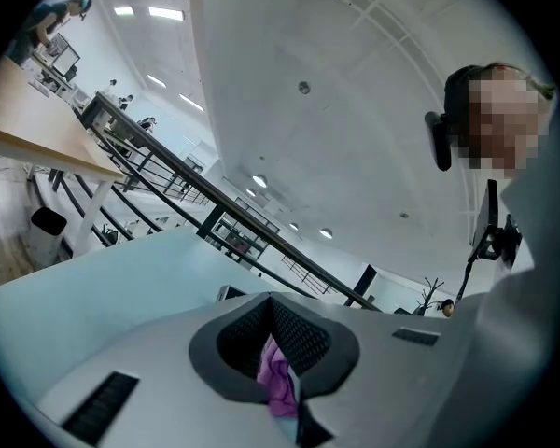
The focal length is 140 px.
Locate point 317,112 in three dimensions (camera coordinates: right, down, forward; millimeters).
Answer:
(750, -2132, 2242)

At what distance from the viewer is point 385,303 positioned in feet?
13.10

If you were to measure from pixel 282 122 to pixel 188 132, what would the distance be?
369.7 cm

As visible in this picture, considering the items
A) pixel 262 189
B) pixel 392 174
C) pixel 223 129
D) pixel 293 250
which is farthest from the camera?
pixel 262 189

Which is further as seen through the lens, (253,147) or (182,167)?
(253,147)

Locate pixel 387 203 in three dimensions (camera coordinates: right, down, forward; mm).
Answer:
(2486, -467, 2819)

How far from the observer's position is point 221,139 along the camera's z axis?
3205 mm

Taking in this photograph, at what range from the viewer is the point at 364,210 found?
349.1 centimetres

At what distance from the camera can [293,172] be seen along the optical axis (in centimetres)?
416.0

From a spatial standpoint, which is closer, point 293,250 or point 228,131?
point 293,250

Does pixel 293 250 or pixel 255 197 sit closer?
pixel 293 250

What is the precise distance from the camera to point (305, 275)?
603.0 centimetres

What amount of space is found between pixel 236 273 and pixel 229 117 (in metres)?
3.29

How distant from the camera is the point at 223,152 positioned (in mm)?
3953

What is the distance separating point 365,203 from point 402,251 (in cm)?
187.2

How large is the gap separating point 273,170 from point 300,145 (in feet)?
5.34

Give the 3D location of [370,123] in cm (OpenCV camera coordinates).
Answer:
(155.7, -169.1, 187.7)

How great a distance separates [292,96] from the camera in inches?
85.57

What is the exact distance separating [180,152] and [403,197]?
21.618 ft

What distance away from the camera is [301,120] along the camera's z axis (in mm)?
2575

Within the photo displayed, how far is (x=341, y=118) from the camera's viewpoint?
2095 mm

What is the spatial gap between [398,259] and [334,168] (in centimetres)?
350.7

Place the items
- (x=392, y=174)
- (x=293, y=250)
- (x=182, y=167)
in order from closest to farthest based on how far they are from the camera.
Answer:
(x=182, y=167)
(x=293, y=250)
(x=392, y=174)
